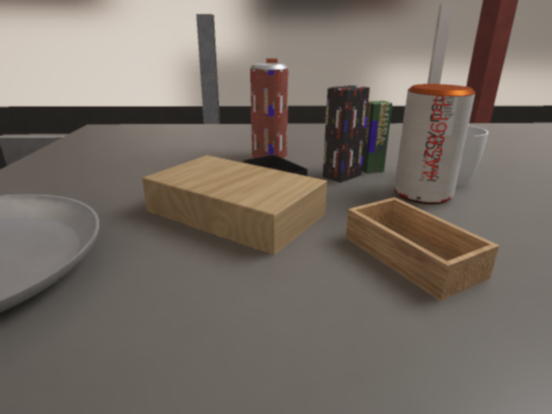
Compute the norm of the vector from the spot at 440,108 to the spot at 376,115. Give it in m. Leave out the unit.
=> 0.115
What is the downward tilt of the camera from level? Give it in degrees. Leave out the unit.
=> 24
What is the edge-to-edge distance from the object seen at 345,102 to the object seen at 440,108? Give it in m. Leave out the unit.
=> 0.055
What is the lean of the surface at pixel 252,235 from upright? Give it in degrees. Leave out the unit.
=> 0
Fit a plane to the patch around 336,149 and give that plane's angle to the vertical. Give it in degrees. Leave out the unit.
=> 0
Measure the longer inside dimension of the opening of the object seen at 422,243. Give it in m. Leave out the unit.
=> 0.097
